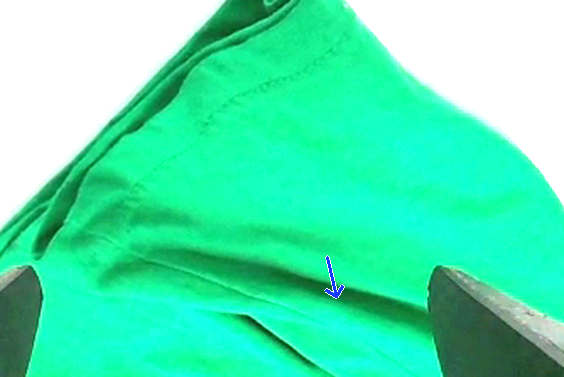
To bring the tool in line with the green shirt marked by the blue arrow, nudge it right.
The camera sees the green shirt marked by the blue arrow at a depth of 22.1 centimetres.
